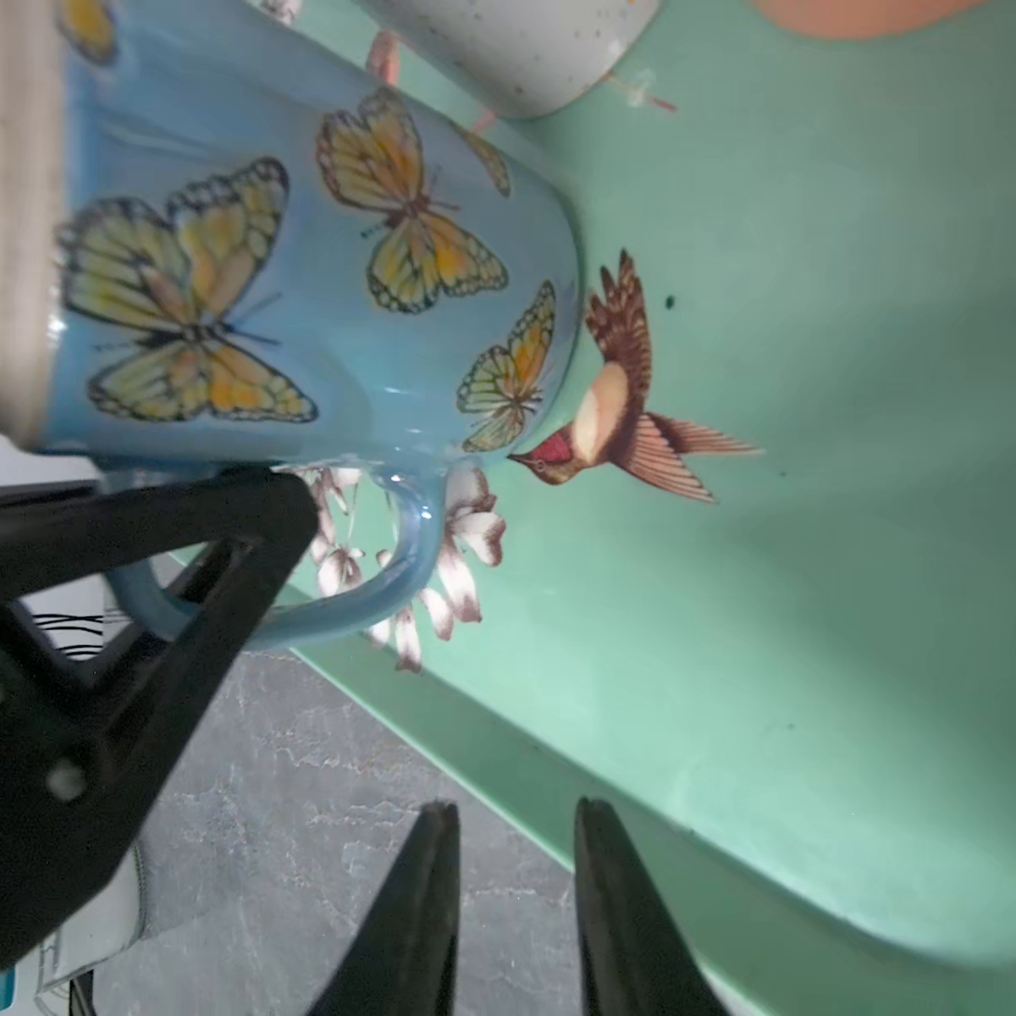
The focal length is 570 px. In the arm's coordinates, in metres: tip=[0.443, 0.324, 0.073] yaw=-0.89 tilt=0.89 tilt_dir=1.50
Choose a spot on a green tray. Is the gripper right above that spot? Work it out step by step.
Green tray: pixel (952, 442)
Where the gripper would land: (673, 751)
Error right in the picture ≈ 0.057 m
Error up in the picture ≈ 0.062 m
Picture right, in the arm's axes = (cos(yaw), sin(yaw)) = (cos(-0.89), sin(-0.89)) = (0.629, -0.777)
Picture up, in the arm's axes = (-sin(yaw), cos(yaw)) = (0.777, 0.629)
Move = error right × picture right + error up × picture up = 0.057 × (0.629, -0.777) + 0.062 × (0.777, 0.629) = (0.084, -0.005) m
Target = tip + move = (0.443, 0.324) + (0.084, -0.005) = (0.527, 0.319) m
Distance to move = √(0.084² + (-0.005)²) = 0.084 m
Lined up (within 0.02 m)? 0.084 ≥ 0.02, so no
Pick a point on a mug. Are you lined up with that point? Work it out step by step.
Mug: pixel (290, 289)
Where the gripper would land: (673, 751)
Error right in the picture ≈ -0.025 m
Error up in the picture ≈ 0.085 m
Picture right, in the arm's axes = (cos(yaw), sin(yaw)) = (cos(-0.89), sin(-0.89)) = (0.629, -0.777)
Picture up, in the arm's axes = (-sin(yaw), cos(yaw)) = (0.777, 0.629)
Move = error right × picture right + error up × picture up = -0.025 × (0.629, -0.777) + 0.085 × (0.777, 0.629) = (0.050, 0.073) m
Target = tip + move = (0.443, 0.324) + (0.050, 0.073) = (0.493, 0.397) m
Distance to move = √(0.050² + 0.073²) = 0.088 m
Lined up (within 0.02 m)? 0.088 ≥ 0.02, so no
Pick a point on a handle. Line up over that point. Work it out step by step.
Handle: pixel (391, 573)
Where the gripper would land: (673, 751)
Error right in the picture ≈ -0.058 m
Error up in the picture ≈ 0.039 m
Picture right, in the arm's axes = (cos(yaw), sin(yaw)) = (cos(-0.89), sin(-0.89)) = (0.629, -0.777)
Picture up, in the arm's axes = (-sin(yaw), cos(yaw)) = (0.777, 0.629)
Move = error right × picture right + error up × picture up = -0.058 × (0.629, -0.777) + 0.039 × (0.777, 0.629) = (-0.006, 0.070) m
Target = tip + move = (0.443, 0.324) + (-0.006, 0.070) = (0.437, 0.394) m
Distance to move = √((-0.006)² + 0.070²) = 0.070 m
Lined up already (within 0.02 m)? 0.070 ≥ 0.02, so no
